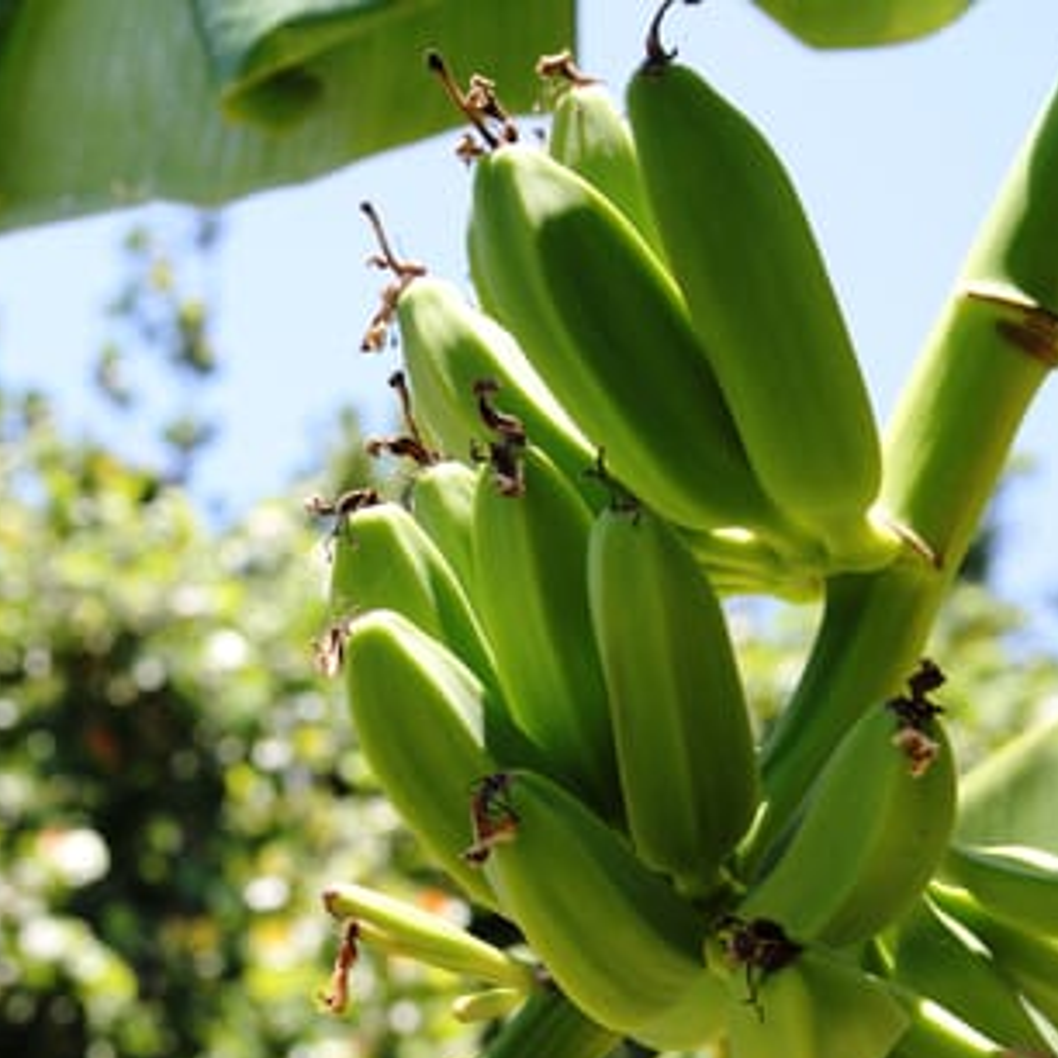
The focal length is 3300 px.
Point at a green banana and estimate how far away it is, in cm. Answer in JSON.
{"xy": [762, 309], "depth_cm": 75.1}
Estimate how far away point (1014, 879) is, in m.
0.777
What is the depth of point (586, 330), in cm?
77.7
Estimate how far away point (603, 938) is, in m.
0.730
